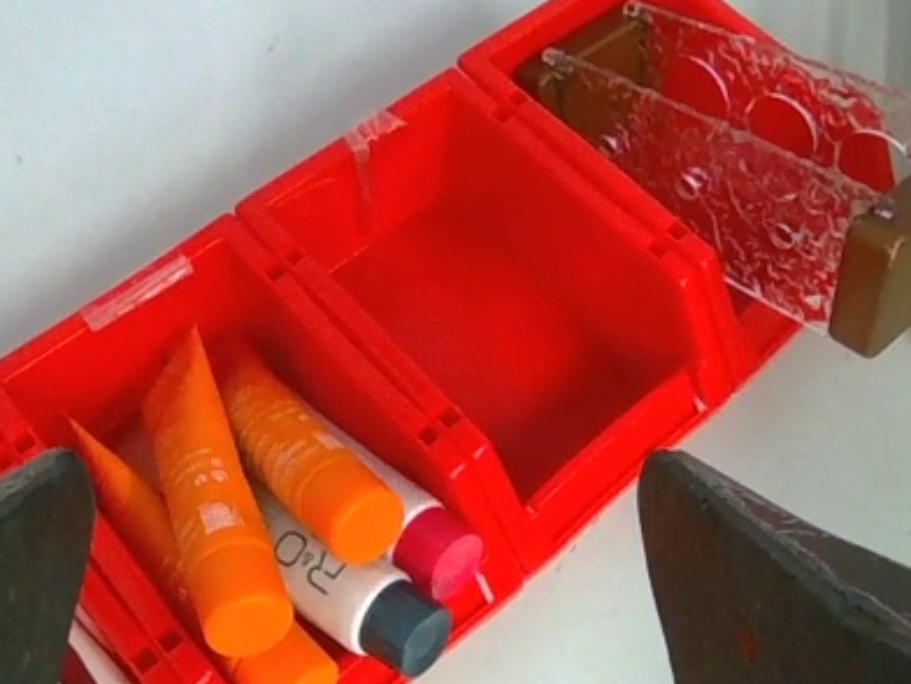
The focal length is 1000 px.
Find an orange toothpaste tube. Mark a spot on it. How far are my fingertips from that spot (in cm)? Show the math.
Where the fingertips would meet: at (361, 481), depth ~ 14.9 cm
Orange toothpaste tube: at (224, 566), depth ~ 31.1 cm
Ahead = object depth - fingertip depth = 31.1 - 14.9 = 16.2 cm
Right of the fingertips ~ -4.4 cm
Down from the fingertips ~ 4.7 cm
Straight-line distance = sqrt(ahead**2 + right**2 + down**2) = sqrt(16.2**2 + (-4.4)**2 + 4.7**2) = 17.4 cm
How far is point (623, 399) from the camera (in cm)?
44.2
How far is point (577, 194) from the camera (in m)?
0.406
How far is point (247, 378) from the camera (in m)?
0.392
